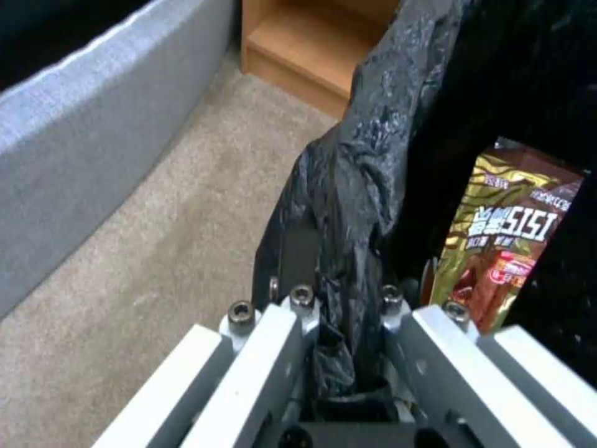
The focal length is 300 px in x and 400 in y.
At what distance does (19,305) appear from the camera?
393mm

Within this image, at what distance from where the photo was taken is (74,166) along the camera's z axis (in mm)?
380

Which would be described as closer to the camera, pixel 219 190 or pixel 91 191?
pixel 91 191

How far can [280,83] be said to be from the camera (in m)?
0.700

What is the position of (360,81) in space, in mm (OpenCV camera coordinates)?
(24, -42, 120)

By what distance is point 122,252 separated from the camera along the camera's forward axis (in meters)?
0.454

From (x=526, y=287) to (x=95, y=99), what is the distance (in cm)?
46.6

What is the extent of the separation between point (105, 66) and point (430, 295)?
16.62 inches

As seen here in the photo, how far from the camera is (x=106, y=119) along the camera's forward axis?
39.7 centimetres

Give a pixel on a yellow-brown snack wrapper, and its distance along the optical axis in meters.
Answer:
[497,250], 0.193 meters

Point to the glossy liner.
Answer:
[374,155]

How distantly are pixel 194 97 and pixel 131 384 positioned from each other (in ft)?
1.318

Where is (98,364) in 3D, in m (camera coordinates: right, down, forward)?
(-0.253, 0.134, 0.380)

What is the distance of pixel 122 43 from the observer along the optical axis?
1.325 feet

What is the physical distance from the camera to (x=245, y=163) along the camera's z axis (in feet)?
1.921

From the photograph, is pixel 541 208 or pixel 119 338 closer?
pixel 541 208

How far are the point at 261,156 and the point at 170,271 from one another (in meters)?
0.243

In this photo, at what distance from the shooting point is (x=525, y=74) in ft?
0.547

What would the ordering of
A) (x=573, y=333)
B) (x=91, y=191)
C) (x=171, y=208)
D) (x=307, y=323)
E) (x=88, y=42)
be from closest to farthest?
(x=307, y=323)
(x=573, y=333)
(x=88, y=42)
(x=91, y=191)
(x=171, y=208)
